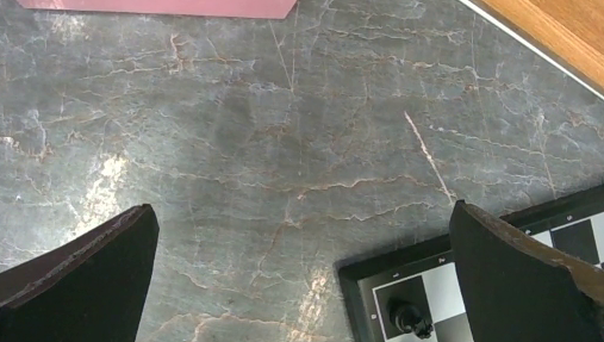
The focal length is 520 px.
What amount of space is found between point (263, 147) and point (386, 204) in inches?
3.41

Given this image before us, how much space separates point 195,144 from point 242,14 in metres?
0.081

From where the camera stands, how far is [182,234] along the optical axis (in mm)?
302

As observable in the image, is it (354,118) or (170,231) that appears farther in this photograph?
(354,118)

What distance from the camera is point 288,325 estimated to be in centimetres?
31.6

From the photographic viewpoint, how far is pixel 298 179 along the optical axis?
0.317 metres

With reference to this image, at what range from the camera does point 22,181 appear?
28.3 cm

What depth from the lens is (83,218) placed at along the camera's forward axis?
0.290 m

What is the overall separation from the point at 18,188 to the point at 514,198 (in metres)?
0.307

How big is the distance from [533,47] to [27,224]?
338 millimetres

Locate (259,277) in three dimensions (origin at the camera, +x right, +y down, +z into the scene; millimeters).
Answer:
(-26, 63, 312)

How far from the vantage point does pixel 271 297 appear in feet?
1.029

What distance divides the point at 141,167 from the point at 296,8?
13.4 cm

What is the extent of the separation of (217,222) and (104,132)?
0.082m

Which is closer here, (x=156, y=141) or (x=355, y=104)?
(x=156, y=141)

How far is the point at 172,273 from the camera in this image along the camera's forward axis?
301mm

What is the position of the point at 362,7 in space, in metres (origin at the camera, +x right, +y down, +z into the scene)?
(0.039, -0.104, 0.325)

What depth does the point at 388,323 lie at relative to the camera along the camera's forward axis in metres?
0.312

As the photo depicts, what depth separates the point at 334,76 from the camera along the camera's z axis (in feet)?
1.054

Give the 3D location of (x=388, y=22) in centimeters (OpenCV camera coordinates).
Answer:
(5.6, -9.6, 32.9)
